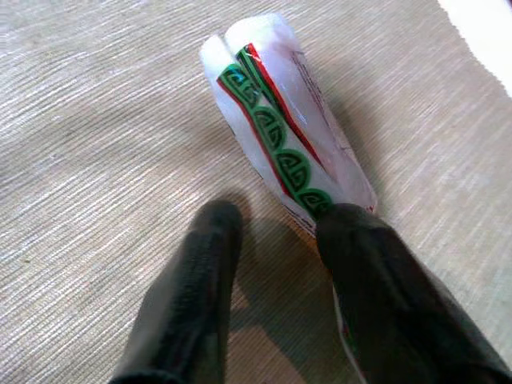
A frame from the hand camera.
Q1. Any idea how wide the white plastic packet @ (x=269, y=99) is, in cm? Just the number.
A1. 3.4

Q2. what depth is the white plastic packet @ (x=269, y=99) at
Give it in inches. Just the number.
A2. 4.1

